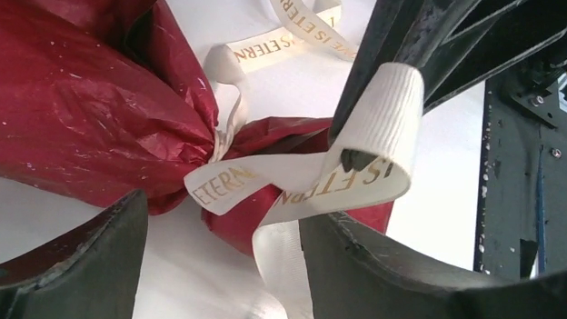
In photo terms, if a rope tied to the red paper at (x=11, y=78) is pulled leftwards, does the red paper at (x=11, y=78) move away from the centre or toward the centre? -> away from the centre
To get the red paper at (x=11, y=78) out of the picture by the longest sideways route, do I slide it left or right? -> right
